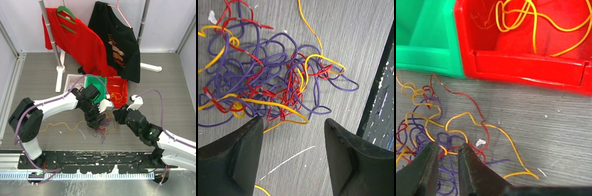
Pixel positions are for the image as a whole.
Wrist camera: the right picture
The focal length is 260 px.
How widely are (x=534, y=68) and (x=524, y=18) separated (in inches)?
2.72

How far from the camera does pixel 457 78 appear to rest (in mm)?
290

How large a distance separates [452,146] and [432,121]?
0.039 metres

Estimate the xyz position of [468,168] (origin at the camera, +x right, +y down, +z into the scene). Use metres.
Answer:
(-0.010, 0.028, 0.099)

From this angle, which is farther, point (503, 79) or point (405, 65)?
point (405, 65)

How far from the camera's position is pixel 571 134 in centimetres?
23.3

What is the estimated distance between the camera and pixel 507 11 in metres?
0.268

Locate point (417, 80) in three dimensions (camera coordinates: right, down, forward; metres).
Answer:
(-0.095, -0.022, 0.309)

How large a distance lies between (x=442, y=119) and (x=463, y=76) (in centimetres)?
6.0

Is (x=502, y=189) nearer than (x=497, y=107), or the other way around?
(x=502, y=189)

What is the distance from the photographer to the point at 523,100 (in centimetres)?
25.7

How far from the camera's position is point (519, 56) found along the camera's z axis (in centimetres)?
22.1

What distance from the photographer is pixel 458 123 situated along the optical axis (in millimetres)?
273

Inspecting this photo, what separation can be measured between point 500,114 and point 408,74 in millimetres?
137

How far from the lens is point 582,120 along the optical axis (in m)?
0.234

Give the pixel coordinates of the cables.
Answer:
(448,141)

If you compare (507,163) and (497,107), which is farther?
(497,107)

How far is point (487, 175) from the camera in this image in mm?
94

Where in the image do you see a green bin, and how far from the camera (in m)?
(411, 20), 0.323 m
